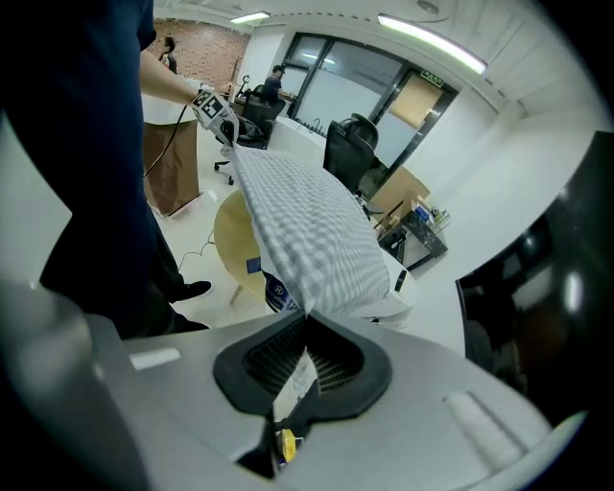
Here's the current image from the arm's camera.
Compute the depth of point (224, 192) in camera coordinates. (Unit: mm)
Roughly 1437 mm from the viewpoint.
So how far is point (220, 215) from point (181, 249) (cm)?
Roughly 83.3 cm.
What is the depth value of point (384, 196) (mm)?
Somewhere near 2256 mm.
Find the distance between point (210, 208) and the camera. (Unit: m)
I'd say 1.241 m.
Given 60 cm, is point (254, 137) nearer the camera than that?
no
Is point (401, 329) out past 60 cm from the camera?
yes
